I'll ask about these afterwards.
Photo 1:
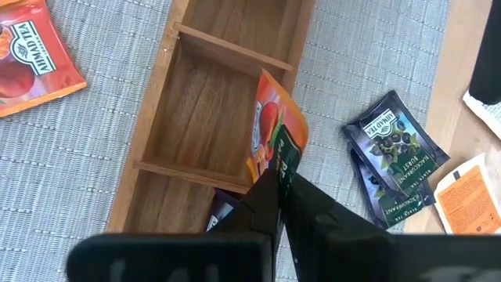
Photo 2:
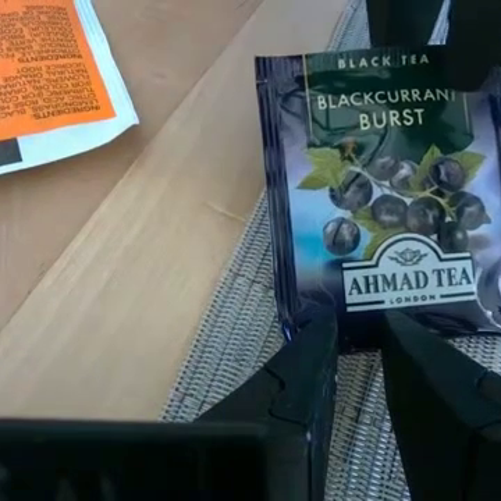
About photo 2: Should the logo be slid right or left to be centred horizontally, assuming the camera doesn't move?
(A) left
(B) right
A
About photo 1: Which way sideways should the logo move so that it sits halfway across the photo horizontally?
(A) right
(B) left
A
